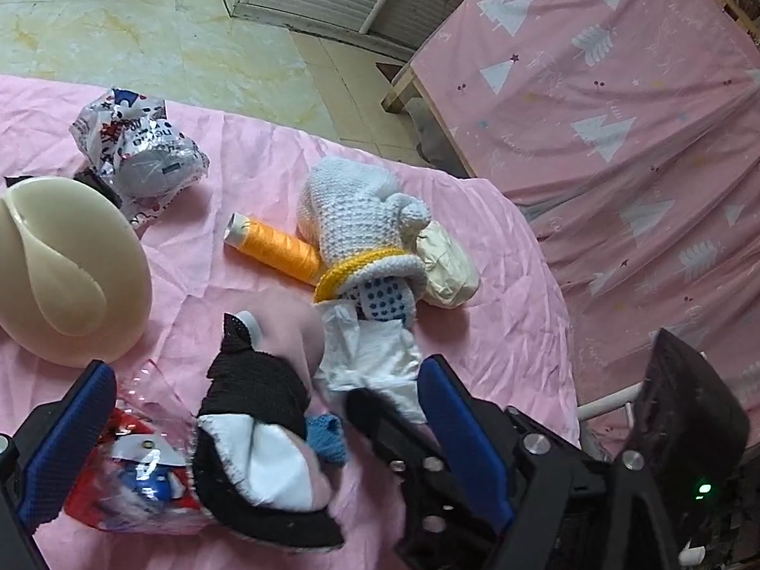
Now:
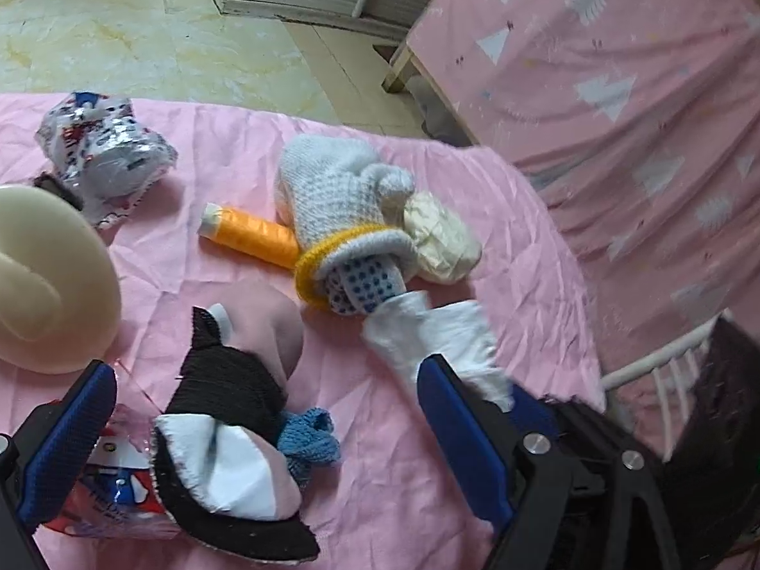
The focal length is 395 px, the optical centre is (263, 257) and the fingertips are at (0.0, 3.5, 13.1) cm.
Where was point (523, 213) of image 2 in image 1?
[517, 246]
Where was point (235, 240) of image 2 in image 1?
[260, 251]
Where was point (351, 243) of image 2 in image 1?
[377, 264]
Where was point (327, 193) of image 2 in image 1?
[356, 215]
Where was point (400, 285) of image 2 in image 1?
[411, 306]
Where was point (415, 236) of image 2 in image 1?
[426, 263]
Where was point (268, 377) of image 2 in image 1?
[297, 381]
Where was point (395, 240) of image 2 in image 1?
[413, 265]
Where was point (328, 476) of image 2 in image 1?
[336, 477]
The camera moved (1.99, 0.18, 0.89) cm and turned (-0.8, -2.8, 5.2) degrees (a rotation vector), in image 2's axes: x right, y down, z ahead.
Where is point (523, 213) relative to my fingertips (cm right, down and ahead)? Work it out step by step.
Same point in image 1: (517, 246)
Lens distortion: large, but it has little effect on this depth
Without the rotation = (517, 246) rotated by (0.8, 2.8, -5.2) degrees = (543, 215)
Parallax in x = 543 − 523 = 20 px
Pixels from centre = 543 − 263 = 280 px
Depth = (focal length × move right − pixels from centre × move ahead) ÷ parallax = (395 × 1.99 − 280 × 0.89) ÷ 20 = (786.05 − 249.2) ÷ 20 = 536.85 ÷ 20 = 26.8 cm
Right of the camera ≈ 20.9 cm
Down from the camera ≈ -3.6 cm
Offset = (right, down, depth) − fingertips = (20.9, -3.6, 26.8) − (0.0, 3.5, 13.1) = (20.9, -7.1, 13.7) cm
Between the fingers? no
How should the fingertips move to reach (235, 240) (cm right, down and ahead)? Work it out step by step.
Same point in image 1: (260, 251)
Lens distortion: small
Without the rotation = (260, 251) rotated by (0.8, 2.8, -5.2) degrees = (279, 245)
Parallax in x = 279 − 235 = 44 px
Pixels from centre = 279 − 263 = 16 px
Depth = (focal length × move right − pixels from centre × move ahead) ÷ parallax = (395 × 1.99 − 16 × 0.89) ÷ 44 = (786.05 − 14.24) ÷ 44 = 771.81 ÷ 44 = 17.5 cm
Right of the camera = (x − centre x) × depth ÷ focal length = (235 − 263) × 17.5 ÷ 395 = -1.2 cm
Down from the camera = (y − centre y) × depth ÷ focal length = (240 − 257) × 17.5 ÷ 395 = -0.8 cm
Offset = (right, down, depth) − fingertips = (-1.2, -0.8, 17.5) − (0.0, 3.5, 13.1) = (-1.2, -4.3, 4.4) cm
Between the fingers? no
